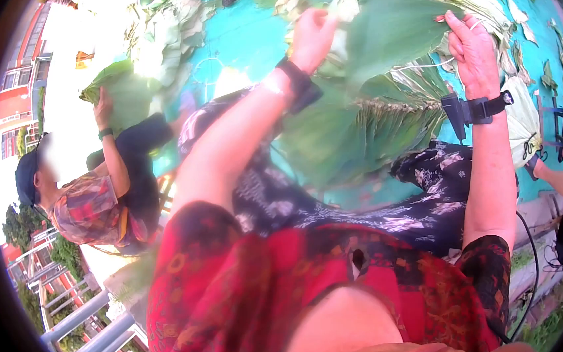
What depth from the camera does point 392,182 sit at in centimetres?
71.3

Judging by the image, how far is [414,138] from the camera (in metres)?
0.54

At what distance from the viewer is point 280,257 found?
0.764 ft

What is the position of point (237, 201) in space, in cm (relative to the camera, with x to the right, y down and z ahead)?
(-8.3, 4.9, 38.0)

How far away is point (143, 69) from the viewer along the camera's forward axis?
95.6cm

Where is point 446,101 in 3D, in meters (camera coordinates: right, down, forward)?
(0.233, -0.105, 0.205)

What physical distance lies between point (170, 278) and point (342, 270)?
0.608ft

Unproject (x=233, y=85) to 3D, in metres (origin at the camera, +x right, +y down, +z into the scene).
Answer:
(-0.215, -0.389, 0.811)

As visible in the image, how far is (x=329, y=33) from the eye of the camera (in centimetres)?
27.4

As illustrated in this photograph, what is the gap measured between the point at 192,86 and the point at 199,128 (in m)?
0.75

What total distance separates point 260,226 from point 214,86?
2.462 feet

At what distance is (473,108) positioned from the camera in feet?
0.56

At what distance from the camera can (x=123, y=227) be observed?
615mm

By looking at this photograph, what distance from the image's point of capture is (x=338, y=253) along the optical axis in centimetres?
21.8

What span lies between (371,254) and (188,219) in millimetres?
217

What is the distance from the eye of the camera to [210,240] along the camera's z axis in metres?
0.20

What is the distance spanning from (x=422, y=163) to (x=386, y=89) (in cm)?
24.1

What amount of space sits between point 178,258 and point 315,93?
12.37 inches
